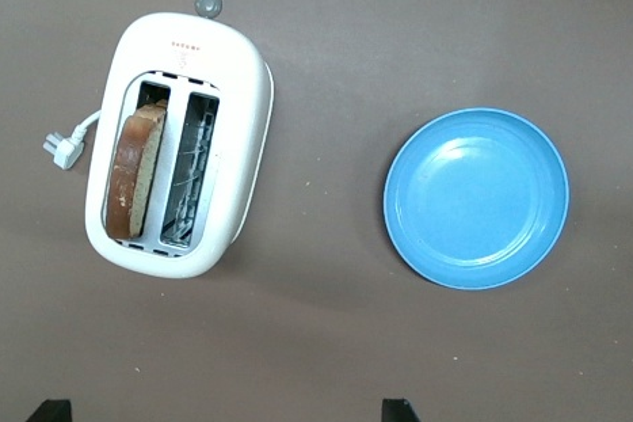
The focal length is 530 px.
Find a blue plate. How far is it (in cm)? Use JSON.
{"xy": [476, 189], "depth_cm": 57.8}
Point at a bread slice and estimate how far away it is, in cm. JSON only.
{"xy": [138, 144], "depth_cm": 38.1}
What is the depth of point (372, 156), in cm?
58.7
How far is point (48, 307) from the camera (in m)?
0.63
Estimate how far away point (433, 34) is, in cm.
56.5
